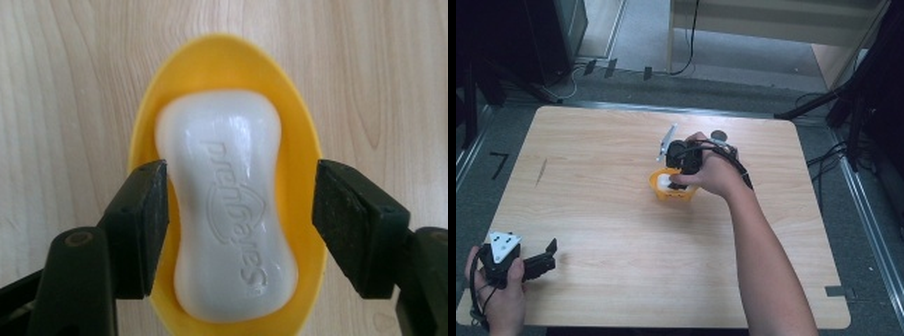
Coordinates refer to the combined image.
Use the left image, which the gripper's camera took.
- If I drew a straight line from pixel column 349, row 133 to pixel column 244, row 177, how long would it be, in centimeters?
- approximately 10.7 cm
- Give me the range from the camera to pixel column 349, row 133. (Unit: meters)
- approximately 0.180 m
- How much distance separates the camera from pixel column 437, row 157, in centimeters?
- approximately 18.8 cm
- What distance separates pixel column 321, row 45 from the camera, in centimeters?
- approximately 17.8 cm
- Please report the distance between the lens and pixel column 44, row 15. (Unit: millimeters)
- approximately 155 mm
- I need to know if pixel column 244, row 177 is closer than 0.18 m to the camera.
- yep
